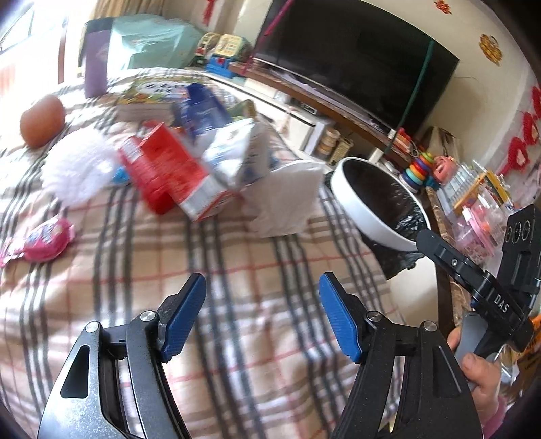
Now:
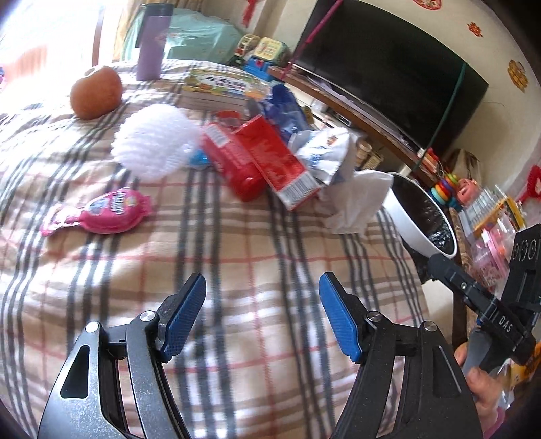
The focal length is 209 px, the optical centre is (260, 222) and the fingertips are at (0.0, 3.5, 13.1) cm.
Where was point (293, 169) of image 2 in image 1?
[195, 175]
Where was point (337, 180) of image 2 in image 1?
[254, 178]
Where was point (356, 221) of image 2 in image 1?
[289, 220]
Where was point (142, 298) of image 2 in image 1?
[69, 318]
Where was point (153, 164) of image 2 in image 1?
[70, 191]
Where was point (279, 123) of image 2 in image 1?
[195, 125]
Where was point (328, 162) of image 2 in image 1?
[229, 161]
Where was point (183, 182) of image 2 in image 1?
[105, 202]
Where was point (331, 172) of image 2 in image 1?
[233, 172]
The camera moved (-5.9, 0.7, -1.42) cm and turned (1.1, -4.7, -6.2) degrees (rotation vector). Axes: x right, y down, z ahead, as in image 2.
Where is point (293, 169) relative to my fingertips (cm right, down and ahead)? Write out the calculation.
Match in image 1: (195, 175)
Lens distortion: small
Corrected for the turn = (195, 175) rotated by (-1.1, 4.7, 6.2) degrees = (219, 174)
Shift in x = 219 - 293 = -74 px
Pixels from centre = 219 - 260 = -41 px
Depth = (focal length · move right - pixels from centre · move ahead) / shift = (209 · (-5.9) - (-41) · (-1.42)) / (-74) = (-1233.1 - 58.22) / (-74) = -1291.32 / (-74) = 17.5 cm
Right of the camera = (x - centre x) · depth / focal length = (293 - 260) · 17.5 / 209 = 2.8 cm
Down from the camera = (y - centre y) · depth / focal length = (169 - 222) · 17.5 / 209 = -4.4 cm
Offset = (right, down, depth) - fingertips = (2.8, -4.4, 17.5) - (0.0, 3.5, 13.1) = (2.8, -7.9, 4.4) cm
Between the fingers? no
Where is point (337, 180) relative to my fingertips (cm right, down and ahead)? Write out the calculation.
Match in image 1: (254, 178)
Lens distortion: too large to triangulate
Depth by eye ≈ 18.3 cm
Right of the camera ≈ 7.2 cm
Down from the camera ≈ -3.9 cm
Offset = (right, down, depth) - fingertips = (7.2, -3.9, 18.3) - (0.0, 3.5, 13.1) = (7.2, -7.4, 5.2) cm
Between the fingers? no
